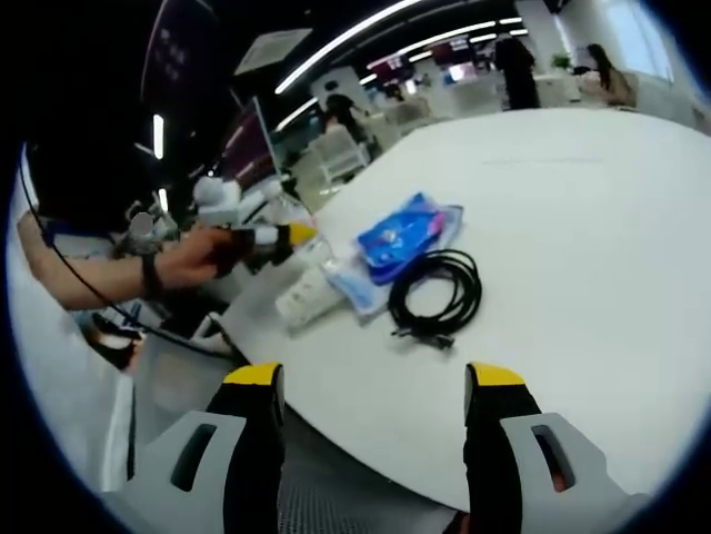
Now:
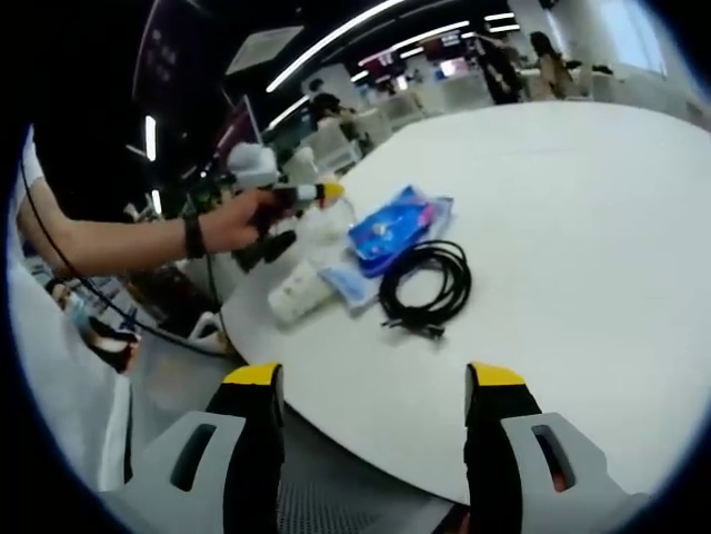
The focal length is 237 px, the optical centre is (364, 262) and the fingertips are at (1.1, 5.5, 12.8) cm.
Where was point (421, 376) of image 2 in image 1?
[429, 385]
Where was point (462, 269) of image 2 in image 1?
[472, 280]
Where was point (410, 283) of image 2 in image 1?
[420, 292]
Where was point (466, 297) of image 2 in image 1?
[476, 308]
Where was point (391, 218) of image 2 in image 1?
[401, 225]
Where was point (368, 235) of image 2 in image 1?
[377, 242]
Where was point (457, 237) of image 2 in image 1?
[467, 246]
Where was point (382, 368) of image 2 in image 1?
[390, 377]
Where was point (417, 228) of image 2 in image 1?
[427, 236]
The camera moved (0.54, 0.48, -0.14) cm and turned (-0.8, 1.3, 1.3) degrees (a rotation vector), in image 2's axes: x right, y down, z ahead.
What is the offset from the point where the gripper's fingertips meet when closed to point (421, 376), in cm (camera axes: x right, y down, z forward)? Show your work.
Same point in image 1: (429, 385)
Lens distortion: too large to triangulate
Depth ≈ 18.4 cm
Right of the camera ≈ 5.0 cm
Down from the camera ≈ 10.0 cm
From the fingertips = (right, down, depth) - fingertips = (5.0, 10.0, 18.4) - (1.1, 5.5, 12.8) = (3.9, 4.5, 5.6) cm
Is that point where the fingertips would close? no
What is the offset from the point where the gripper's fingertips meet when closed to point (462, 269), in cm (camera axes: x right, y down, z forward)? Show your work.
Same point in image 1: (472, 280)
Lens distortion: small
Without the rotation = (472, 280) rotated by (0.8, -1.3, -1.3) degrees = (466, 274)
Parallax in y = 274 - 269 = 5 px, too small to triangulate
Depth ≈ 23.1 cm
Right of the camera ≈ 10.1 cm
Down from the camera ≈ 0.8 cm
From the fingertips = (right, down, depth) - fingertips = (10.1, 0.8, 23.1) - (1.1, 5.5, 12.8) = (9.0, -4.7, 10.3) cm
Is that point where the fingertips would close? no
